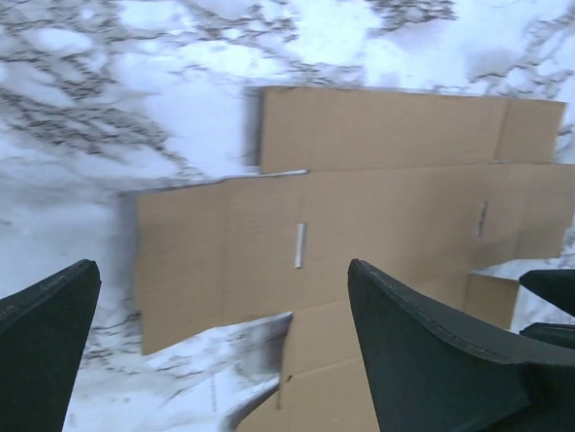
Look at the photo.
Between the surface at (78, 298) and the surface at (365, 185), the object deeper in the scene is the surface at (365, 185).
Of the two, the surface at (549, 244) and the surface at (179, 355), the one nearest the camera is the surface at (179, 355).
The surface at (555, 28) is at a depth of 33.9 centimeters.
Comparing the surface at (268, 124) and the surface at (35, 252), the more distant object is the surface at (268, 124).
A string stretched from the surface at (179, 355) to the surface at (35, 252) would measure 10.1 centimeters.
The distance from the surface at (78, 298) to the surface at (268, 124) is 13.9 centimeters.
